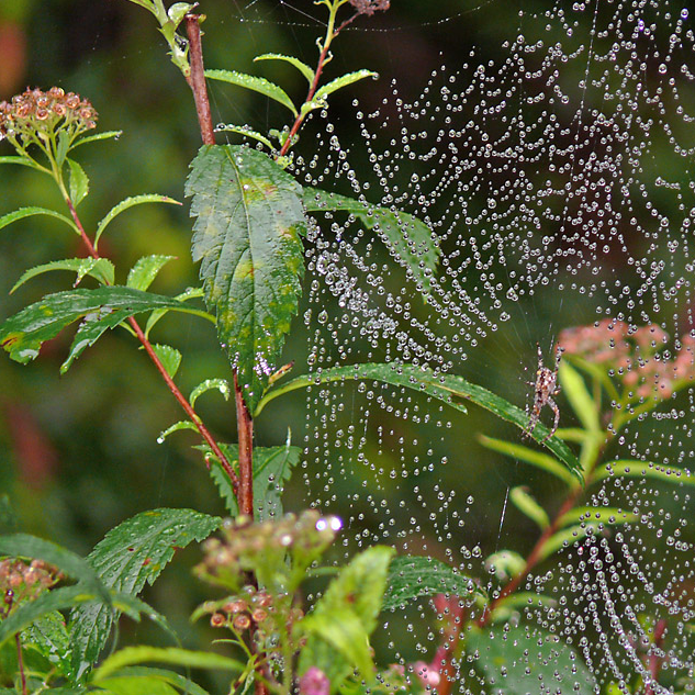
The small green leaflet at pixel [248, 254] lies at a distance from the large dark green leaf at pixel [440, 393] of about 0.058 meters.
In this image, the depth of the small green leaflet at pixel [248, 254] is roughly 0.306 meters.
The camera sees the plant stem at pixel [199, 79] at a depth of 0.320 meters.
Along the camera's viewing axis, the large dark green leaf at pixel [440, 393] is 0.333 meters out.
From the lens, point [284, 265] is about 0.304 meters away.
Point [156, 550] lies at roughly 0.315 meters from the camera.
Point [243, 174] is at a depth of 0.312 meters.
